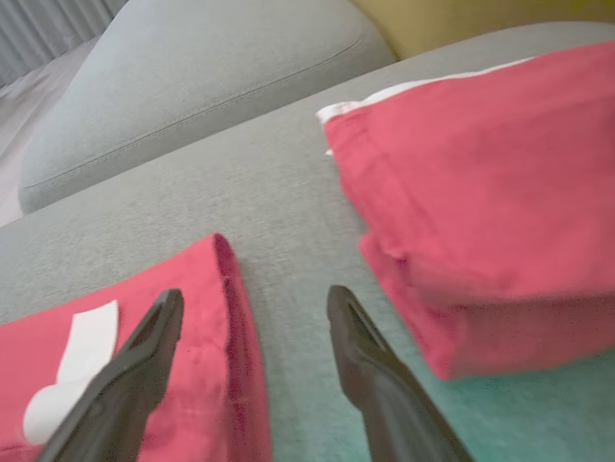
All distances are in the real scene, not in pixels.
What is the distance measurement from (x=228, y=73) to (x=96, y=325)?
0.382 m

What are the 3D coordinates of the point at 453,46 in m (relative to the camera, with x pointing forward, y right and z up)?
(0.327, 0.115, 0.147)

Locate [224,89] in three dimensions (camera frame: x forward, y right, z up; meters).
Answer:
(0.442, -0.099, 0.167)

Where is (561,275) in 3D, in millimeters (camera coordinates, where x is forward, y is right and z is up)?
(97, 61, -11)

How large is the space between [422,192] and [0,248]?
0.317 metres

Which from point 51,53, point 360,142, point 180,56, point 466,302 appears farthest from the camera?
point 51,53

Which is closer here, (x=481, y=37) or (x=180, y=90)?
(x=481, y=37)

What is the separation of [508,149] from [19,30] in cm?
389.3

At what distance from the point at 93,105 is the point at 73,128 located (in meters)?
0.044

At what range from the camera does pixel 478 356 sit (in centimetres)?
10.7

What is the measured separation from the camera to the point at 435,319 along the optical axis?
4.78 inches

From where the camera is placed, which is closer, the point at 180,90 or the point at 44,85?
the point at 180,90

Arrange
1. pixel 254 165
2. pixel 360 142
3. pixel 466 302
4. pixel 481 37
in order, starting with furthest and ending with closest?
1. pixel 481 37
2. pixel 254 165
3. pixel 360 142
4. pixel 466 302

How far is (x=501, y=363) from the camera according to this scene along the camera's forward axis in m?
0.107

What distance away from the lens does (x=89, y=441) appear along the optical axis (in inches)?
2.15

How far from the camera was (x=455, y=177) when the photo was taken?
0.132 m

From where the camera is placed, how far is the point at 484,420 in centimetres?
11.1

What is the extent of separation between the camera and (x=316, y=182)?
20.9 cm

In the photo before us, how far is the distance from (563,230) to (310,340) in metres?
0.085

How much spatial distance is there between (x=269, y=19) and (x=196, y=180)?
0.361 meters

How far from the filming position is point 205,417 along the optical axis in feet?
0.359

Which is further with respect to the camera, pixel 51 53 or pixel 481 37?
pixel 51 53

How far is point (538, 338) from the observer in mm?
105
